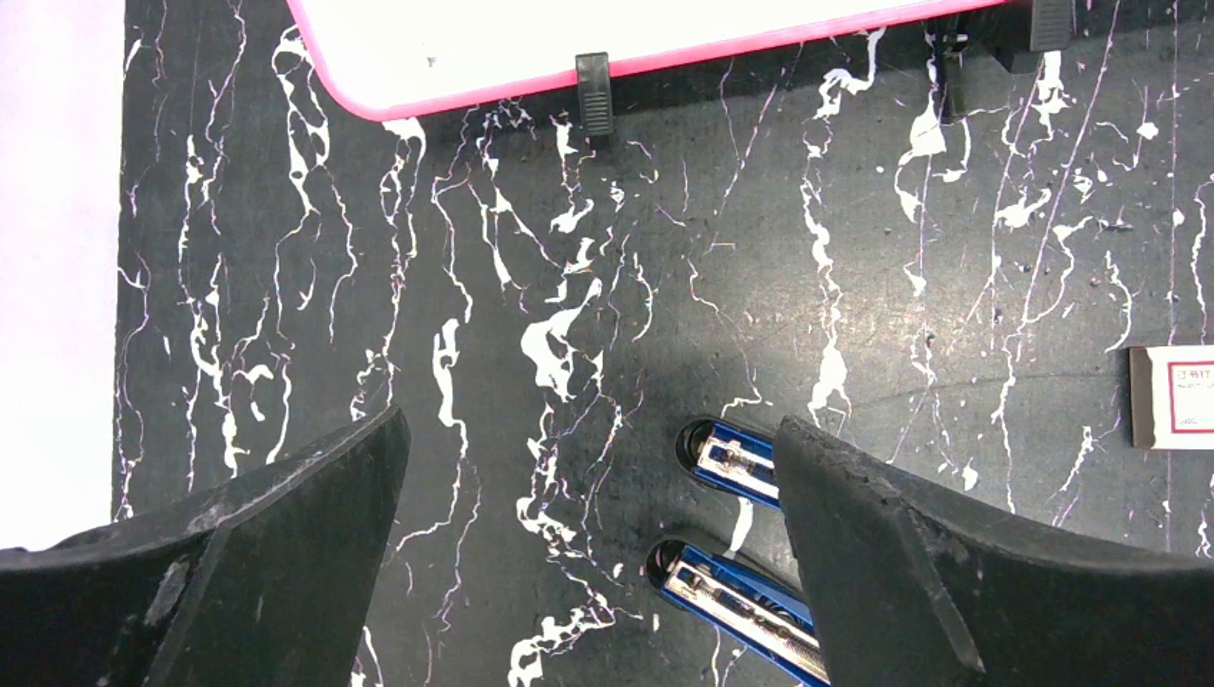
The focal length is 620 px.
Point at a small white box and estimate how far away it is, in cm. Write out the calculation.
Position in the image: (1170, 368)
Edge pixels: (1171, 347), (1171, 448)
Size in the image = 448 - 347 = 101 px
Physical size ~ 3.8 cm
Depth = focal length * physical size / size in the image = 620 * 3.8 / 101 = 23.3 cm
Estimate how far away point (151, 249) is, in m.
0.343
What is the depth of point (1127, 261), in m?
0.241
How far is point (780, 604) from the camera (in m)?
0.246
